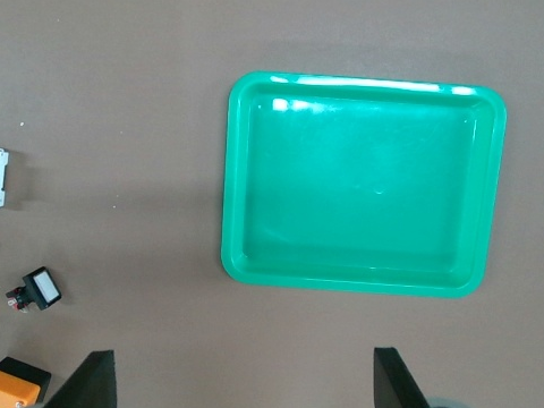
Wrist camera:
Operator: The green tray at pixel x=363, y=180, relative to the gripper: left side or right side?
[A] left [B] right
Robot: B
Operator: up/down in my cam frame to face the green tray
[A] up [B] down
Robot: A
Operator: Is the green tray beyond where the jaws end up after a 28 cm advance along their pointing direction?
[A] No [B] Yes
Robot: B
